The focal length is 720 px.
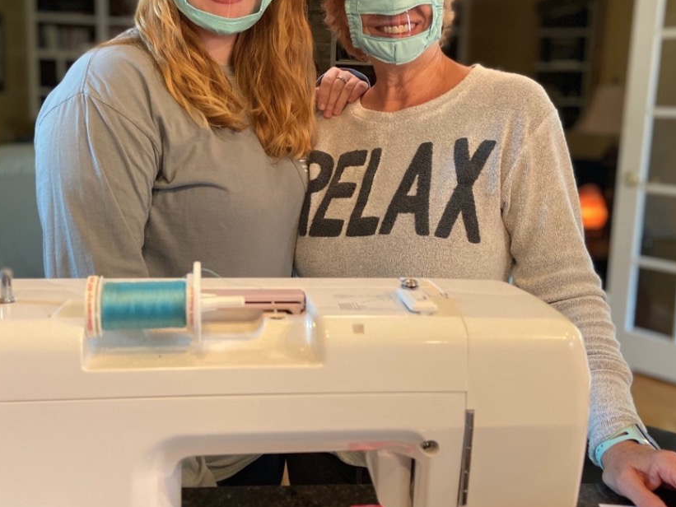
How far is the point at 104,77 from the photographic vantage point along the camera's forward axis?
0.83 metres

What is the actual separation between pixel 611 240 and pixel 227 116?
2.87 meters

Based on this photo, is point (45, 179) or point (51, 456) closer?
point (51, 456)

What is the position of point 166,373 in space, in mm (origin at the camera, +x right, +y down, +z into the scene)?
(-141, 98, 592)

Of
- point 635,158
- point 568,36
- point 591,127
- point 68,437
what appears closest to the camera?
point 68,437

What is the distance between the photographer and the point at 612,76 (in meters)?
4.40

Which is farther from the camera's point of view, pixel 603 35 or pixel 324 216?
pixel 603 35

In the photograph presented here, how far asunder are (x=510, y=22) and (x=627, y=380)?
5.01m

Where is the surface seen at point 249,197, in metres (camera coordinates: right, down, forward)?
(-0.11, -0.07, 0.91)

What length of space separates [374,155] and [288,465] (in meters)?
0.48

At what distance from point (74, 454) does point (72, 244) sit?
0.96 ft

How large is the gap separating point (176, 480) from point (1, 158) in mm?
3531

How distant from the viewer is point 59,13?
6448 mm

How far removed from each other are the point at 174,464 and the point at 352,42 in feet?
2.15

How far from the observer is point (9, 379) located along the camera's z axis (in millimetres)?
568

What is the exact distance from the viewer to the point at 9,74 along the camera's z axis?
593 centimetres

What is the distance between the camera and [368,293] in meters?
0.68

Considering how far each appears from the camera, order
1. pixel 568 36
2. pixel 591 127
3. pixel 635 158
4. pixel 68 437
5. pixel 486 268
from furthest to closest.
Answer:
pixel 568 36
pixel 591 127
pixel 635 158
pixel 486 268
pixel 68 437

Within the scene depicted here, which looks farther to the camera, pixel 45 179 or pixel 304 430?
pixel 45 179

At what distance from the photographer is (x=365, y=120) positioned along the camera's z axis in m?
1.04

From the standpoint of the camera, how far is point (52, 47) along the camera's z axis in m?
6.44

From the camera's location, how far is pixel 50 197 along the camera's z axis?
2.70ft

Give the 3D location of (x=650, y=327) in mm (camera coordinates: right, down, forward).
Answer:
(1437, 336, 3400)
